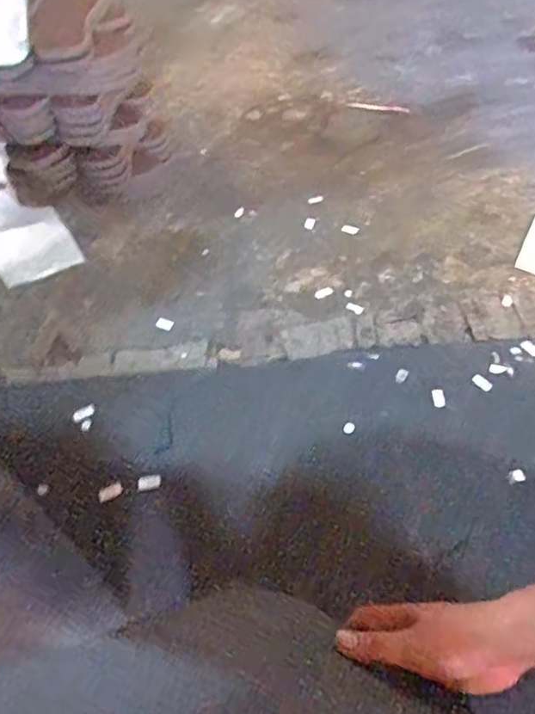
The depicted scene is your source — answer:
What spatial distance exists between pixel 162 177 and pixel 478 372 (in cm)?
66.0

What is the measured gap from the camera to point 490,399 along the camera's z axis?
0.71 m

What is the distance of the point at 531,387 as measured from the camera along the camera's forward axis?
0.71 metres

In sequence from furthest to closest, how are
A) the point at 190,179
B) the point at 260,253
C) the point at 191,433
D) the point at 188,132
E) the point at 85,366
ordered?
1. the point at 188,132
2. the point at 190,179
3. the point at 260,253
4. the point at 85,366
5. the point at 191,433

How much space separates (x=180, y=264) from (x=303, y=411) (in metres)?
0.34

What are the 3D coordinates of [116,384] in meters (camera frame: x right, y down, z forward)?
(-0.195, 0.035, 0.787)

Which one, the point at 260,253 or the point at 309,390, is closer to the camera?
the point at 309,390

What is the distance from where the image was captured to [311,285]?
0.88 metres

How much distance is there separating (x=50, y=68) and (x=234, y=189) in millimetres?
344

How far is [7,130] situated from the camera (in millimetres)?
948

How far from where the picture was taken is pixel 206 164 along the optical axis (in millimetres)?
1069

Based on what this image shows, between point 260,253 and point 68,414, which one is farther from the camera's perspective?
point 260,253

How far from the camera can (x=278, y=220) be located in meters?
0.97

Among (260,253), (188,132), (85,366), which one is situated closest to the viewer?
(85,366)

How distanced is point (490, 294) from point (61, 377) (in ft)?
1.97

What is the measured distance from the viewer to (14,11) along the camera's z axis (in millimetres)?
838

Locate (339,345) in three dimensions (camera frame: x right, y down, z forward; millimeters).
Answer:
(96, -16, 789)

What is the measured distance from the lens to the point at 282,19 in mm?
1532

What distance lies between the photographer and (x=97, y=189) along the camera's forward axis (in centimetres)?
98.6

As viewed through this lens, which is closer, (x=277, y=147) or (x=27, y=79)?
(x=27, y=79)

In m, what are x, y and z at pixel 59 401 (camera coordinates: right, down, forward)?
(-0.264, 0.055, 0.776)

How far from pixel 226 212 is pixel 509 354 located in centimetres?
53.9

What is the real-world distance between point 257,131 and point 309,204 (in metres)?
0.26
